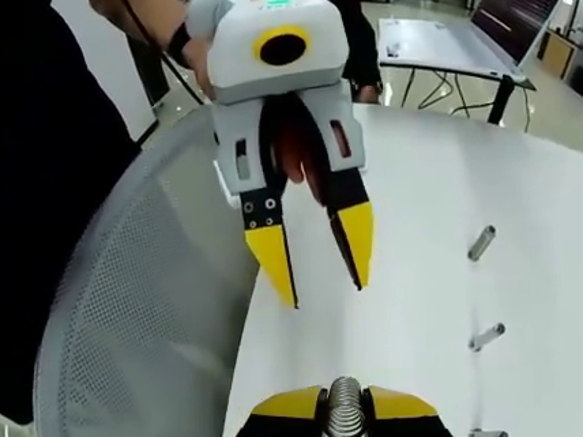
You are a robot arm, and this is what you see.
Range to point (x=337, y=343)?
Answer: 26.8 cm
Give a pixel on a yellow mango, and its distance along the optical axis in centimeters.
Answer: not in frame
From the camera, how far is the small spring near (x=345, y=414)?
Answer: 8.9 cm
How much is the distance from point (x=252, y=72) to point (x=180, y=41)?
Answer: 15.0 cm
